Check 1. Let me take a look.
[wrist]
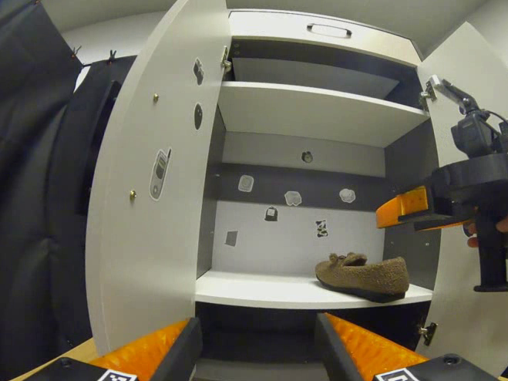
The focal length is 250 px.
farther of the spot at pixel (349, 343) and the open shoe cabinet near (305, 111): The open shoe cabinet near (305, 111).
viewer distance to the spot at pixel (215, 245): 70.6 cm.
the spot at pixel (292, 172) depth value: 73.1 cm.
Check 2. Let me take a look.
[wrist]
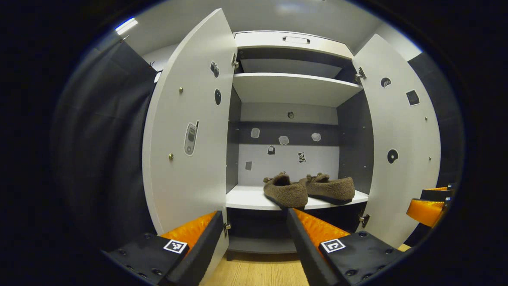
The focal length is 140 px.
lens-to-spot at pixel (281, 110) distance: 64.4 cm.
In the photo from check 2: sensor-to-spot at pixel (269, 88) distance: 51.6 cm.
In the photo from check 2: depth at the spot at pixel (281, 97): 59.7 cm.
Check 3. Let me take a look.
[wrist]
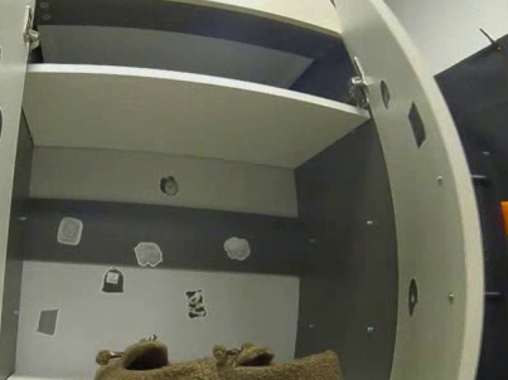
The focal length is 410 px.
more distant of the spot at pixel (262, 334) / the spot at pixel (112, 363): The spot at pixel (262, 334).
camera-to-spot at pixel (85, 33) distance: 58.5 cm.
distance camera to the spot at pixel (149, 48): 65.0 cm.
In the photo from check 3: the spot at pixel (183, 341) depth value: 64.7 cm.
